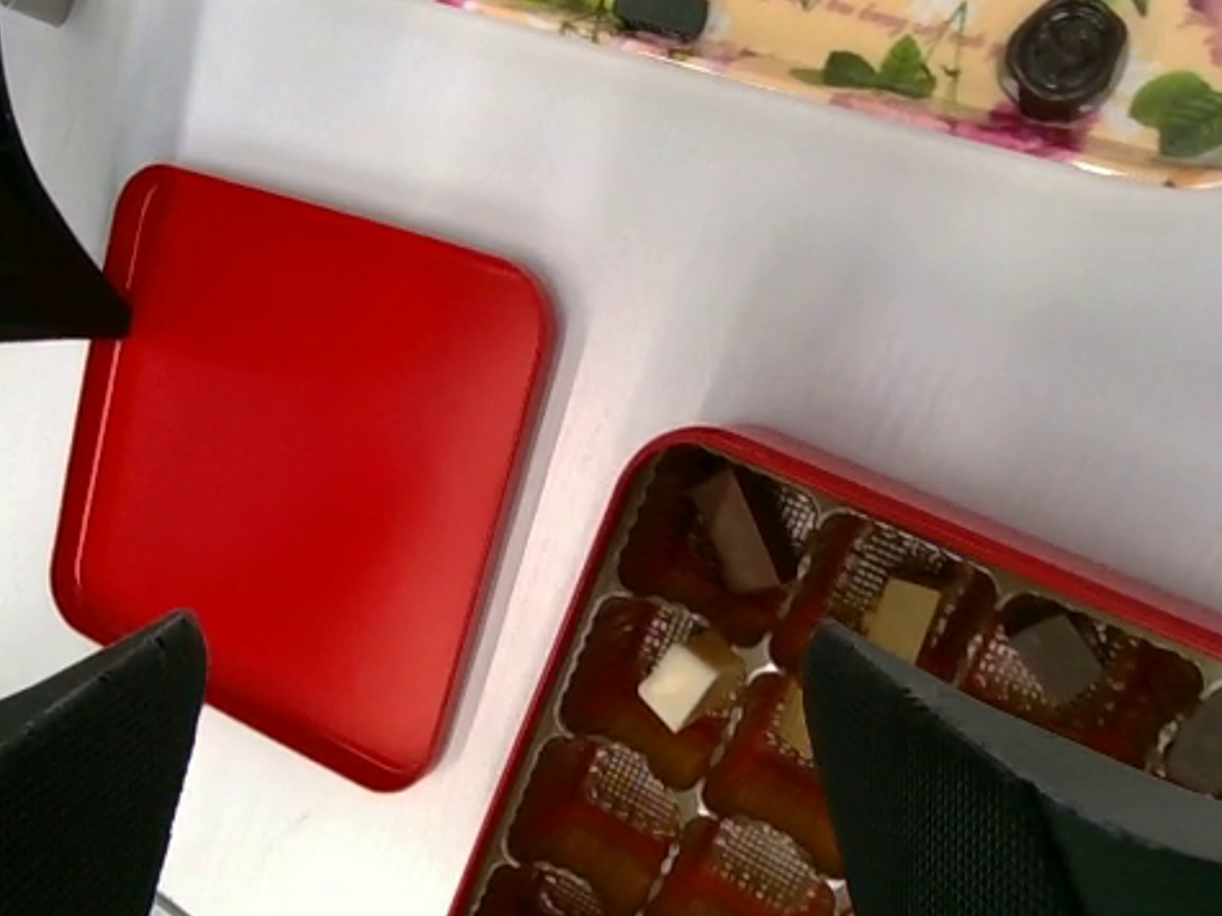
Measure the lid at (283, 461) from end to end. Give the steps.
Physical size ≈ 18.9 cm
Endpoints: (216, 706), (351, 217)
Size in the image = √((351 - 216)² + (706 - 217)²) = 507 px
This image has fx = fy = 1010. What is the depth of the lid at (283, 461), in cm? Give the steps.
Distance = focal length · physical size / size in the image = 1010 · 18.9 / 507 = 37.7 cm
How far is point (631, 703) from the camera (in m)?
0.280
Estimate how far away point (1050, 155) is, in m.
0.238
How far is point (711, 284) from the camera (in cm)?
29.2
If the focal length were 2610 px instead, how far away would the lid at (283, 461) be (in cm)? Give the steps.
Distance = focal length · physical size / size in the image = 2610 · 18.9 / 507 = 97.3 cm
